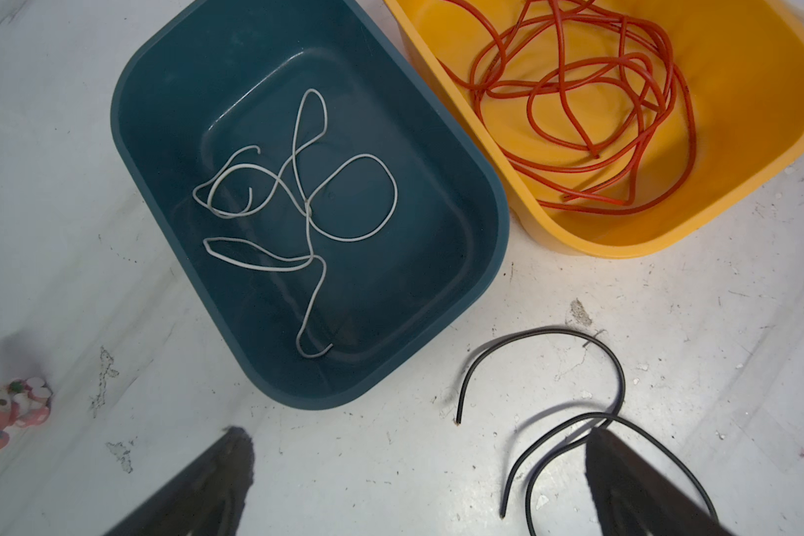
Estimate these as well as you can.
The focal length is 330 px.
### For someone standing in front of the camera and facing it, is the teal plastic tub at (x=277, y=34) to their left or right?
Right.

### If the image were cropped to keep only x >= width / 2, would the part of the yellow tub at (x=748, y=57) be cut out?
No.

